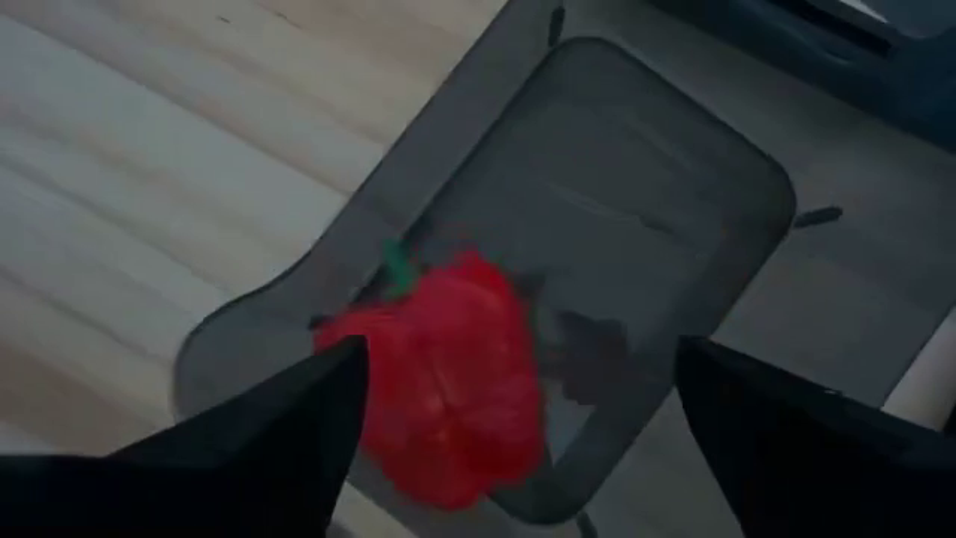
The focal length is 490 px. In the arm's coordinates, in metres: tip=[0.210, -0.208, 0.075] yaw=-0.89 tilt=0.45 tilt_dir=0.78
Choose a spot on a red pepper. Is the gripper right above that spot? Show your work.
Red pepper: at (441, 380)
Going straight down, the gripper lands at: (525, 349)
Error right in the picture ≈ -0.023 m
Error up in the picture ≈ -0.009 m
Picture right, in the arm's axes = (cos(yaw), sin(yaw)) = (cos(-0.89), sin(-0.89)) = (0.629, -0.777)
Picture up, in the arm's axes = (-sin(yaw), cos(yaw)) = (0.777, 0.629)
Move = error right × picture right + error up × picture up = -0.023 × (0.629, -0.777) + (-0.009) × (0.777, 0.629) = (-0.021, 0.012) m
Target = tip + move = (0.210, -0.208) + (-0.021, 0.012) = (0.189, -0.196) m
Distance to move = √((-0.021)² + 0.012²) = 0.024 m
Lined up (within 0.02 m)? 0.024 ≥ 0.02, so no
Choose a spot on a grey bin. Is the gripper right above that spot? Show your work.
Grey bin: at (656, 195)
Going straight down, the gripper lands at: (525, 349)
Error right in the picture ≈ 0.055 m
Error up in the picture ≈ 0.056 m
Picture right, in the arm's axes = (cos(yaw), sin(yaw)) = (cos(-0.89), sin(-0.89)) = (0.629, -0.777)
Picture up, in the arm's axes = (-sin(yaw), cos(yaw)) = (0.777, 0.629)
Move = error right × picture right + error up × picture up = 0.055 × (0.629, -0.777) + 0.056 × (0.777, 0.629) = (0.078, -0.008) m
Target = tip + move = (0.210, -0.208) + (0.078, -0.008) = (0.288, -0.216) m
Distance to move = √(0.078² + (-0.008)²) = 0.078 m
Lined up (within 0.02 m)? 0.078 ≥ 0.02, so no
